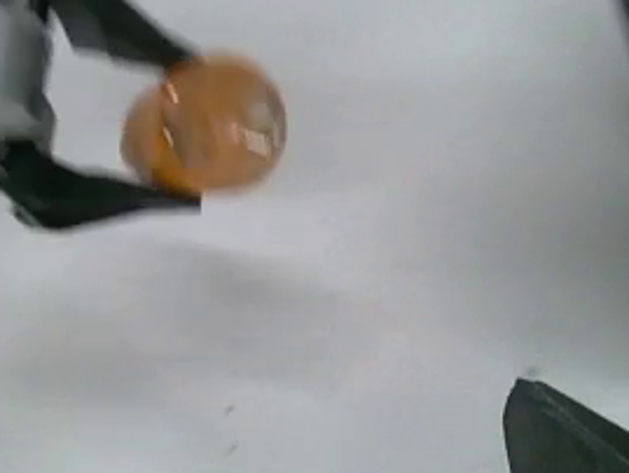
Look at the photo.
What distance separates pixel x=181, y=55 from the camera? I'd say 44 cm.
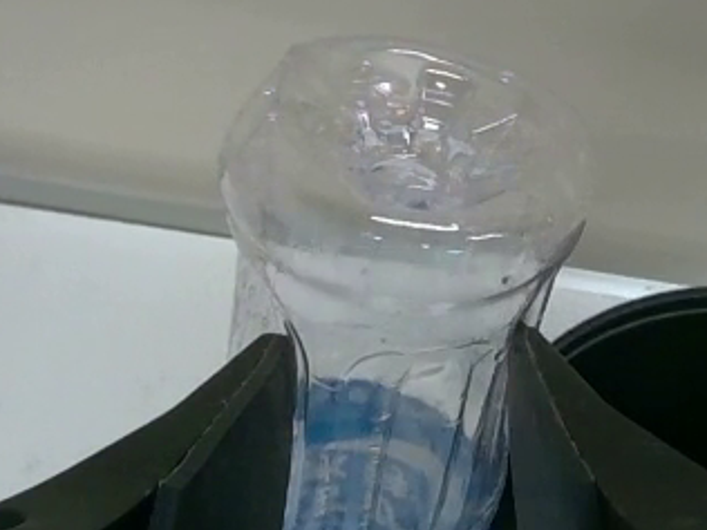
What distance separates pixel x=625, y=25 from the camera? I'd say 48 cm.
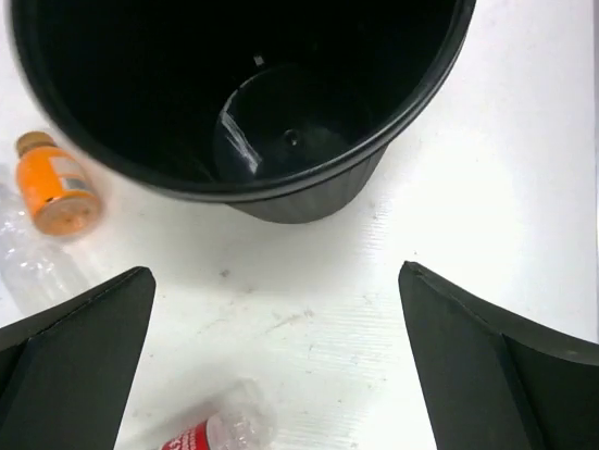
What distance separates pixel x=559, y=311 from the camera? I'd say 43 cm.
